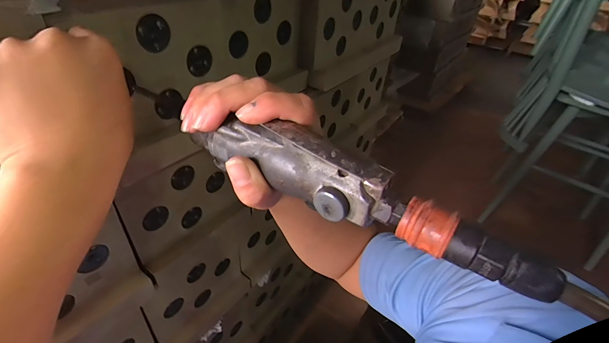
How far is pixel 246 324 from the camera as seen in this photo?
68.7 centimetres

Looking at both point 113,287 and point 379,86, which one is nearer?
point 113,287

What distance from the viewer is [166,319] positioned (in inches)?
19.31

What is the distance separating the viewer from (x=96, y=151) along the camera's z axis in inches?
7.75

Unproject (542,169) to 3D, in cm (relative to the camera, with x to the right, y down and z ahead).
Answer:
(87.0, -0.6, 111.2)

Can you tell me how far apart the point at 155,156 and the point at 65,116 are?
0.16 m

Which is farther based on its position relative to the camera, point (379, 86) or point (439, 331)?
point (379, 86)

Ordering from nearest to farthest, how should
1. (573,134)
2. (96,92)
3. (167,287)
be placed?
1. (96,92)
2. (167,287)
3. (573,134)

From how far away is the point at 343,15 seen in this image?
1.822ft

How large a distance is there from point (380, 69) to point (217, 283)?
63.4 cm

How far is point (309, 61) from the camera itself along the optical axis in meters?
0.54

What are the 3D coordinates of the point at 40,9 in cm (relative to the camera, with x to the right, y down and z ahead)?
(-19.5, -11.9, 22.4)

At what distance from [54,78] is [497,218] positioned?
5.633 feet

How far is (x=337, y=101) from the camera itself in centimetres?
65.9

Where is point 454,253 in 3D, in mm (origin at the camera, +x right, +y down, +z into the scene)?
(76, 42, 156)

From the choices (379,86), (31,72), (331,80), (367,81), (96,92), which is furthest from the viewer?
(379,86)

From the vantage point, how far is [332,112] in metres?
0.67

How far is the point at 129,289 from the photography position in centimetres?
38.9

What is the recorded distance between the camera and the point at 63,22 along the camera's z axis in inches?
9.92

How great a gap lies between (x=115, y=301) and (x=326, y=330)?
72.1cm

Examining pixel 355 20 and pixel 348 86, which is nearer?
pixel 355 20

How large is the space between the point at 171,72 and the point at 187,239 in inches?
9.59
